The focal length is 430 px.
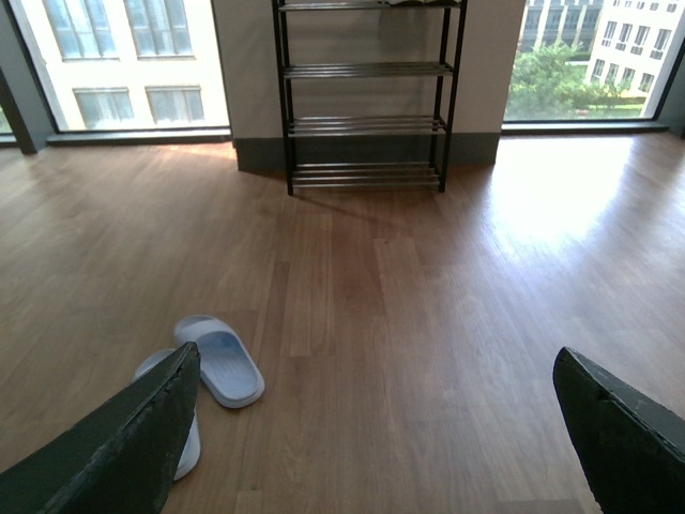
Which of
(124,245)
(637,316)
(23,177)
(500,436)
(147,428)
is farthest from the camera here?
(23,177)

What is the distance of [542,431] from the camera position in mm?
670

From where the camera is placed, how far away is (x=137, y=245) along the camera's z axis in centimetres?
115.2

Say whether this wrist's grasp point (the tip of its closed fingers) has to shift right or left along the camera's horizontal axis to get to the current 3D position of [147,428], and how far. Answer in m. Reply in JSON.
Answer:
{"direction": "left", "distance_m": 0.043}

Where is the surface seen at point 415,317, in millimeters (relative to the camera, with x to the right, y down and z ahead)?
(153, 117, 898)

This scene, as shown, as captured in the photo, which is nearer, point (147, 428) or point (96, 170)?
point (147, 428)

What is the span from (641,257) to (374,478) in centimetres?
94.2

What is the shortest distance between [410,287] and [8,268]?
996 millimetres

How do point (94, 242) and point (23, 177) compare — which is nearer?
point (94, 242)

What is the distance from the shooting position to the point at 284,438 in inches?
25.97

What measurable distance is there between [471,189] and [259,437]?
45.28 inches

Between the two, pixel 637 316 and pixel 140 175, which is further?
pixel 140 175

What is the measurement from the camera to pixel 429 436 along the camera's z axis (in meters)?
0.662

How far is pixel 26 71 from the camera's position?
5.439 feet

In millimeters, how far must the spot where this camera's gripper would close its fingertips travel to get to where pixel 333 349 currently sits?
732

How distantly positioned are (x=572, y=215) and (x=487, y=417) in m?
0.875

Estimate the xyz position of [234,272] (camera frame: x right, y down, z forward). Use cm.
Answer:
(-26.2, 2.5, 103.7)

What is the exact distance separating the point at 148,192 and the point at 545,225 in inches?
50.70

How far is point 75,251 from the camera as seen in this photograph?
1126 mm

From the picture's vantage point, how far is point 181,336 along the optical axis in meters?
0.806

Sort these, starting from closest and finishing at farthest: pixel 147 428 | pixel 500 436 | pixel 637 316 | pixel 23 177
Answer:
pixel 147 428, pixel 500 436, pixel 637 316, pixel 23 177

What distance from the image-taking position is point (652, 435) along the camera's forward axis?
7.2 cm

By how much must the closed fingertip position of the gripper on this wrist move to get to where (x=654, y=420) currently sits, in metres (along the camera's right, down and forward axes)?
(0.047, 0.005, -0.027)

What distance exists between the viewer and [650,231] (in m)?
1.222

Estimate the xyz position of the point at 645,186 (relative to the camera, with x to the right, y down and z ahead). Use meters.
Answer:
(1.083, -0.269, 1.508)

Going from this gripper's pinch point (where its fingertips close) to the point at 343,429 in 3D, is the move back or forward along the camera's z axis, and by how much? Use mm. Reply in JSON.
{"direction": "forward", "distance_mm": 571}

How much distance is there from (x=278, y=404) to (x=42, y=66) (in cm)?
179.2
